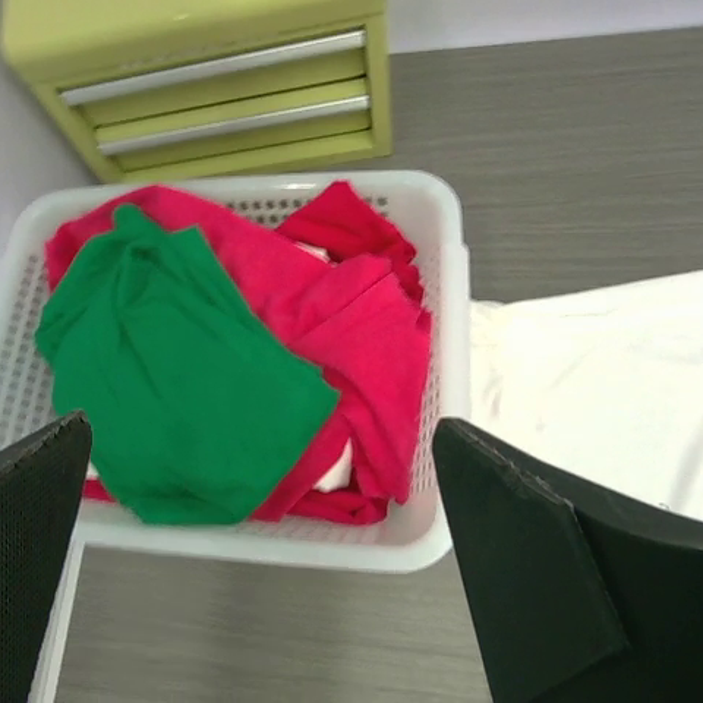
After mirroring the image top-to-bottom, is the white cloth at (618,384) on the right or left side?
Right.

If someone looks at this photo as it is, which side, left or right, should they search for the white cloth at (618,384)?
Right.

